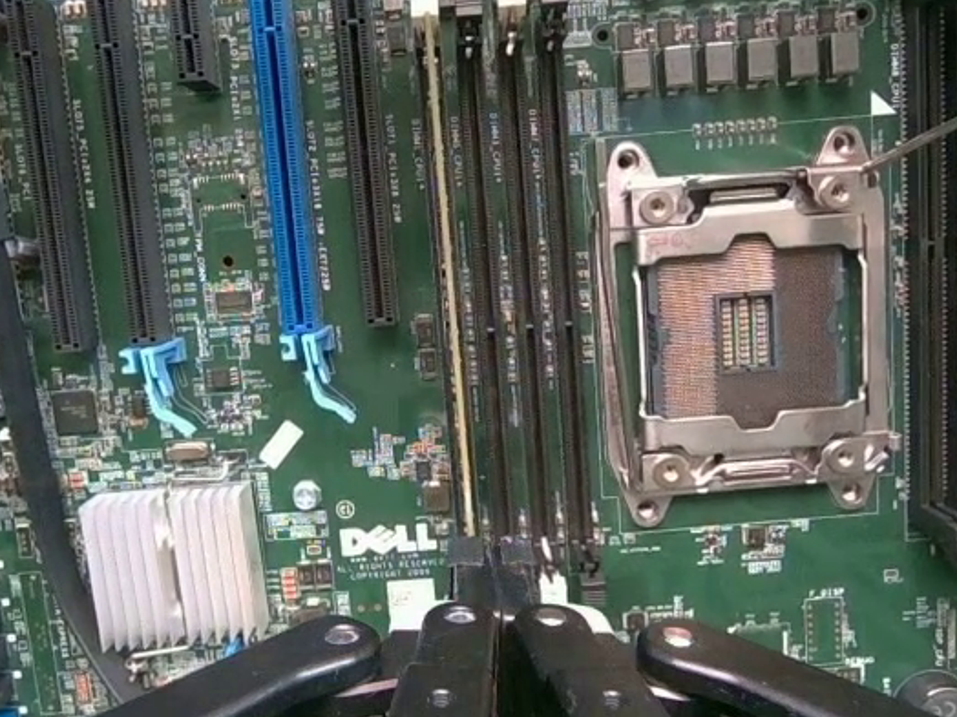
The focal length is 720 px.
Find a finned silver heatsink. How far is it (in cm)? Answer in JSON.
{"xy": [172, 562], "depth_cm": 19.3}
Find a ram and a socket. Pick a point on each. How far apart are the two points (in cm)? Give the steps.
Ram: at (446, 276), depth ≈ 17.8 cm
Socket: at (753, 322), depth ≈ 19.0 cm
Difference in the image plane ≈ 8.2 cm
Depth difference = 19.0 - 17.8 = 1.2 cm
Straight-line distance = √(difference in the image plane² + depth difference²) = √(8.2² + 1.2²) = 8.3 cm
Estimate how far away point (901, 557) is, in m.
0.199
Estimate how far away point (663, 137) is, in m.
0.187
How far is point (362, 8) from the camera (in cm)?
17.7
